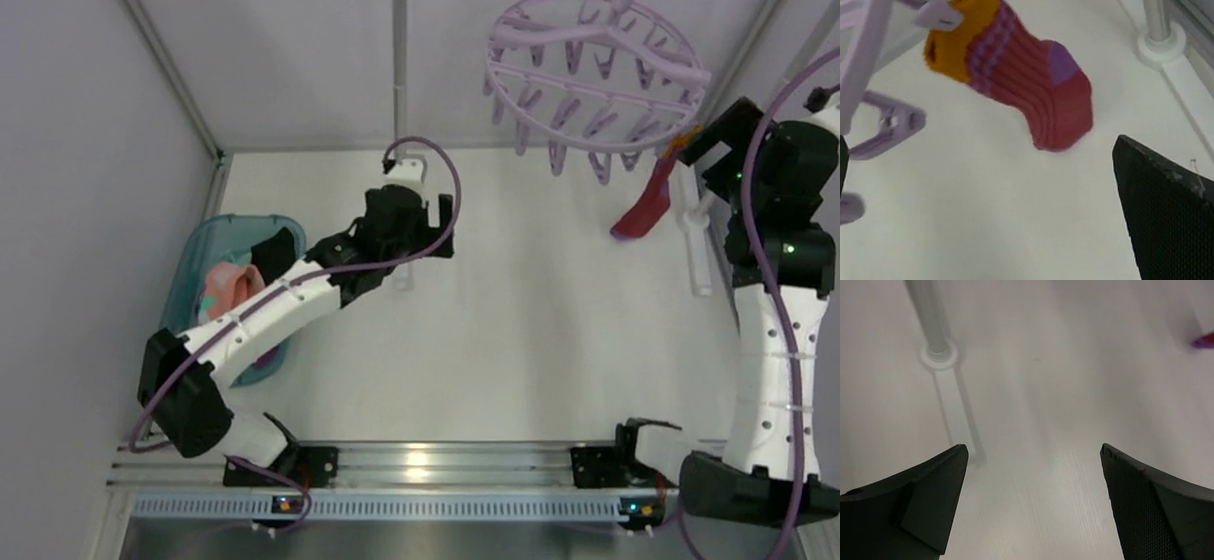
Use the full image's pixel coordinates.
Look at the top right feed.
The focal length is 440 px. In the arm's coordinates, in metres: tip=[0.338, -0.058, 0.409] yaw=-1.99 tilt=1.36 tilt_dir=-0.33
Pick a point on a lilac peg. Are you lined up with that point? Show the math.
Lilac peg: at (936, 17)
Where the gripper would land if lowered straight down: (1124, 254)
Offset right in the picture ≈ -0.042 m
Offset up in the picture ≈ 0.090 m
Picture right, in the arm's axes = (cos(yaw), sin(yaw)) = (cos(-1.99), sin(-1.99)) = (-0.407, -0.913)
Picture up, in the arm's axes = (-sin(yaw), cos(yaw)) = (0.913, -0.407)
Move = offset right × picture right + offset up × picture up = -0.042 × (-0.407, -0.913) + 0.090 × (0.913, -0.407) = (0.099, 0.002) m
Goal = tip + move = (0.338, -0.058) + (0.099, 0.002) = (0.437, -0.056) m
Distance to move = √(0.099² + 0.002²) = 0.099 m
Lined up (within 0.02 m)? 0.099 ≥ 0.02, so no
